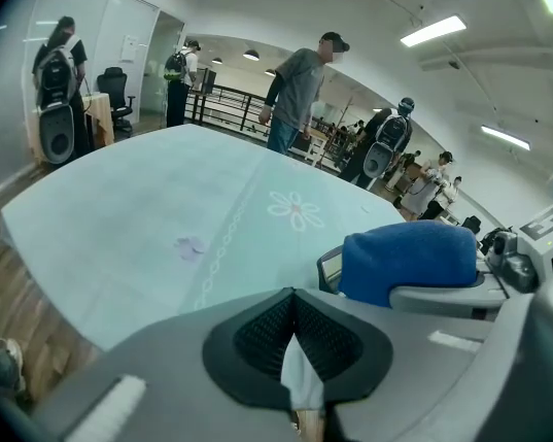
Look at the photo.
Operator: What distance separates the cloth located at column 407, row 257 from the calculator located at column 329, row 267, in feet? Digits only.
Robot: 0.4
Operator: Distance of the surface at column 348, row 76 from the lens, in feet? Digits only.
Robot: 8.1
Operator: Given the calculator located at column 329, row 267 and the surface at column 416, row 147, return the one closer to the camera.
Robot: calculator located at column 329, row 267
